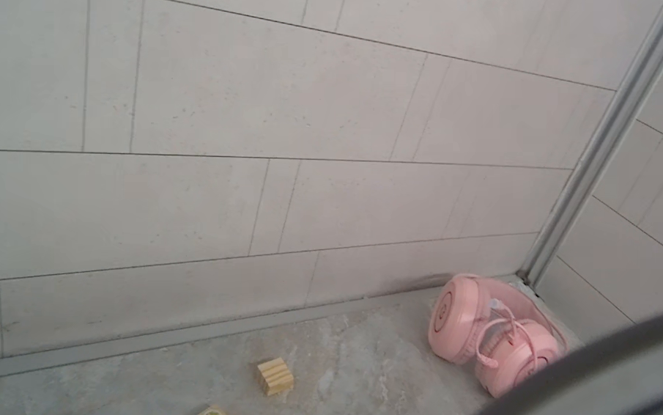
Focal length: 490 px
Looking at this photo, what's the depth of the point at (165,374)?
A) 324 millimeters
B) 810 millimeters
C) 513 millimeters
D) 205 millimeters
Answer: C)
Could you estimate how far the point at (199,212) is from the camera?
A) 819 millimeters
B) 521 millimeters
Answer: B)
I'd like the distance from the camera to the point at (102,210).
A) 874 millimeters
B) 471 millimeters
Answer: B)
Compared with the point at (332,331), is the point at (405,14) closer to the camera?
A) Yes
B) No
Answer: A)
